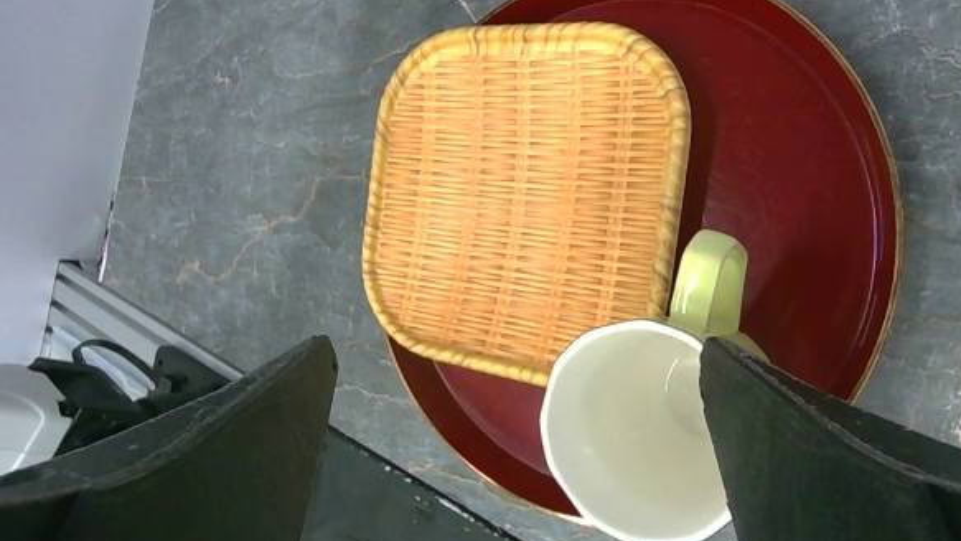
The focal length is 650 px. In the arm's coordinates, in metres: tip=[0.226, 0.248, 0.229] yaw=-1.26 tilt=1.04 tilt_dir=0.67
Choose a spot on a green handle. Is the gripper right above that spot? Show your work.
Green handle: pixel (709, 281)
Going straight down, the gripper lands at: (656, 337)
Gap right in the picture ≈ 0.017 m
Gap up in the picture ≈ 0.020 m
Picture right, in the arm's axes = (cos(yaw), sin(yaw)) = (cos(-1.26), sin(-1.26)) = (0.306, -0.952)
Picture up, in the arm's axes = (-sin(yaw), cos(yaw)) = (0.952, 0.306)
Move = gap right * picture right + gap up * picture up = 0.017 * (0.306, -0.952) + 0.020 * (0.952, 0.306) = (0.024, -0.010) m
New position = tip + move = (0.226, 0.248) + (0.024, -0.010) = (0.250, 0.238) m
Distance to move = sqrt(0.024^2 + (-0.010)^2) = 0.026 m
Lined up (within 0.02 m)? 0.026 >= 0.02, so no
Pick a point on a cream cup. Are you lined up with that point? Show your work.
Cream cup: pixel (640, 431)
Going straight down, the gripper lands at: (656, 337)
Gap right in the picture ≈ -0.017 m
Gap up in the picture ≈ -0.040 m
Picture right, in the arm's axes = (cos(yaw), sin(yaw)) = (cos(-1.26), sin(-1.26)) = (0.306, -0.952)
Picture up, in the arm's axes = (-sin(yaw), cos(yaw)) = (0.952, 0.306)
Move = gap right * picture right + gap up * picture up = -0.017 * (0.306, -0.952) + (-0.040) * (0.952, 0.306) = (-0.043, 0.004) m
New position = tip + move = (0.226, 0.248) + (-0.043, 0.004) = (0.183, 0.252) m
Distance to move = sqrt((-0.043)^2 + 0.004^2) = 0.043 m
Lined up (within 0.02 m)? 0.043 >= 0.02, so no
